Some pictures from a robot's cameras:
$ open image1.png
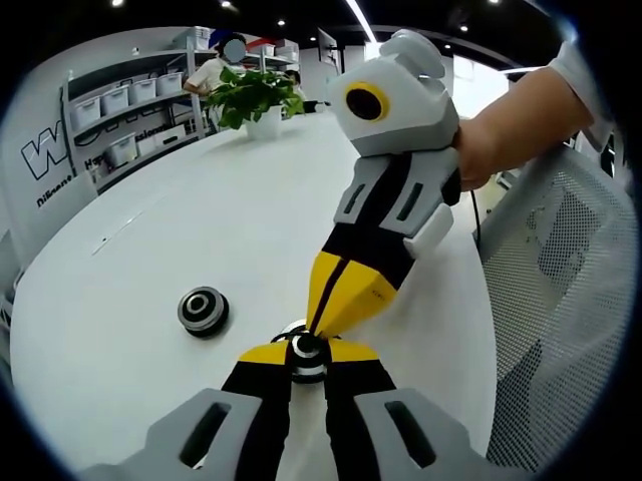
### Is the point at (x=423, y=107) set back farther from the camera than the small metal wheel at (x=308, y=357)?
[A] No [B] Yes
[A]

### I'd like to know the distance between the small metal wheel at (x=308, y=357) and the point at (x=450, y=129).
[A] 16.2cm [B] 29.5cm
[A]

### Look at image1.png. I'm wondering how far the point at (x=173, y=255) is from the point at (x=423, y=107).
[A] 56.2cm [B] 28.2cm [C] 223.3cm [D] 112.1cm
[B]

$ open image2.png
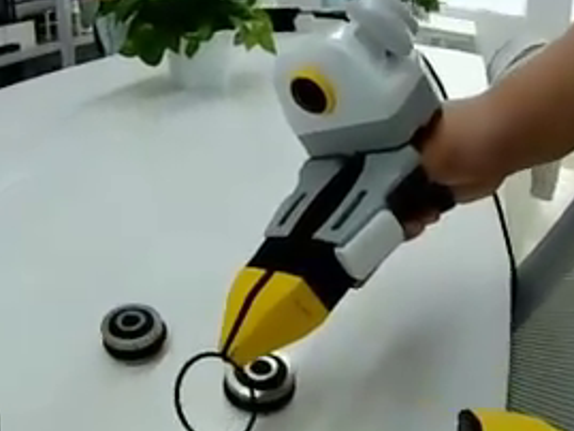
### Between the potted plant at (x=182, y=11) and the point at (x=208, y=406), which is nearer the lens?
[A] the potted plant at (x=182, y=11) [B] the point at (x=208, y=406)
[B]

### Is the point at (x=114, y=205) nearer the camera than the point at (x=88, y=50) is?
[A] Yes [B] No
[A]

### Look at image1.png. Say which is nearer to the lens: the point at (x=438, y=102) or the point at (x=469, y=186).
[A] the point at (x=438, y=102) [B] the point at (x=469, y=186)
[A]

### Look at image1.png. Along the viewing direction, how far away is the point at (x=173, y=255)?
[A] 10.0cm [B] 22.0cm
[B]

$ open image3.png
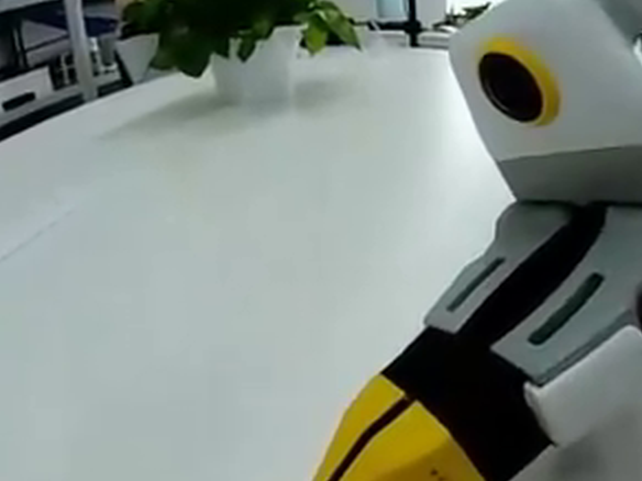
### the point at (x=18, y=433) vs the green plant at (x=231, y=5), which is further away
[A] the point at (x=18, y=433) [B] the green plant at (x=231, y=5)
[B]

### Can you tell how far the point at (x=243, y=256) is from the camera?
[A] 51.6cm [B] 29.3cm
[B]

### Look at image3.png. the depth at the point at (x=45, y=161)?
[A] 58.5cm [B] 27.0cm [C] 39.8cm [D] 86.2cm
[A]

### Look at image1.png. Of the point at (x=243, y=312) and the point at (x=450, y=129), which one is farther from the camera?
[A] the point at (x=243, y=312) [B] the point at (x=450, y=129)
[A]

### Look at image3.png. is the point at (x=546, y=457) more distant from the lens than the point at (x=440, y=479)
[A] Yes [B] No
[A]

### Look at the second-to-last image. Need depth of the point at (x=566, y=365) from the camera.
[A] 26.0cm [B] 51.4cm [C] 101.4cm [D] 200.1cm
[A]

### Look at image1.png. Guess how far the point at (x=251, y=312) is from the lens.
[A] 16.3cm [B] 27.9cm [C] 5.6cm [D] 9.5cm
[A]

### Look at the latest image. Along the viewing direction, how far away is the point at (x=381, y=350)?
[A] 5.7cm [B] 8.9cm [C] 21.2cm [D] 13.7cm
[C]

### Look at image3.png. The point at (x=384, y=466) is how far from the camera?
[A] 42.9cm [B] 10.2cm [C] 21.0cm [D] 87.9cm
[B]

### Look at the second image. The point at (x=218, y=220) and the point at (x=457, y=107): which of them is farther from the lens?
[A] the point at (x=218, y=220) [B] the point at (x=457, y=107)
[A]

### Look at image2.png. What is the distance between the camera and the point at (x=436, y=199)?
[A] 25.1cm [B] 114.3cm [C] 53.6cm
[A]

